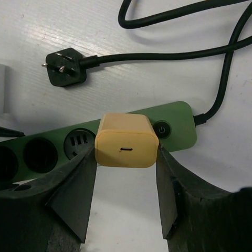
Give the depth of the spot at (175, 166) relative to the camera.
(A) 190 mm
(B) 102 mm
B
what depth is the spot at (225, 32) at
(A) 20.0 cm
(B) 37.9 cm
A
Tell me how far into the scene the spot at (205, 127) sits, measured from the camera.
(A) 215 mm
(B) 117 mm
A
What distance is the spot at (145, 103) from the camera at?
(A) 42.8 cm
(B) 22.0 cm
B
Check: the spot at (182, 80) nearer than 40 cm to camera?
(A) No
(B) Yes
B
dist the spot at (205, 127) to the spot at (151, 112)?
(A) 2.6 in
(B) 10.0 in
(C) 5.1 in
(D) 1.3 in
A
